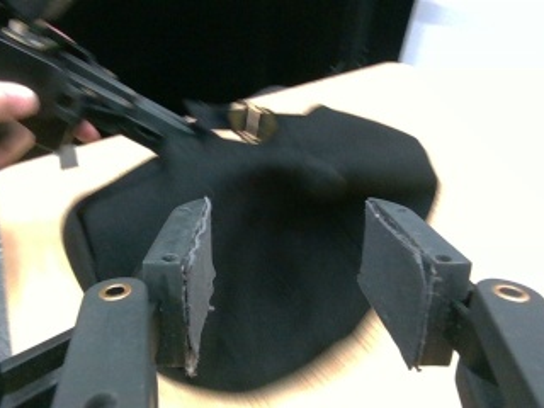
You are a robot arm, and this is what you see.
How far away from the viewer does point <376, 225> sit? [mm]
99 mm

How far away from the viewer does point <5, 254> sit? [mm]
280 mm

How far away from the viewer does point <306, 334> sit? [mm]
224 mm

